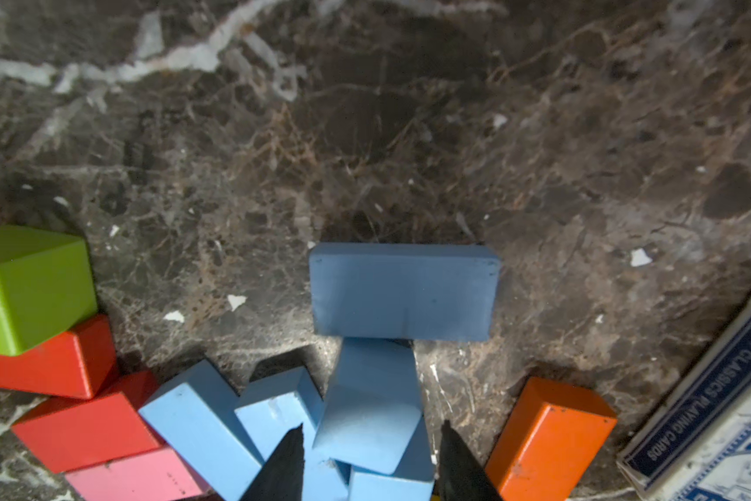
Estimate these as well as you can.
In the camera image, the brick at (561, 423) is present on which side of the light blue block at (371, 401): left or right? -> right
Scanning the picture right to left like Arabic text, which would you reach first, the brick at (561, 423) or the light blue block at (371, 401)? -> the brick
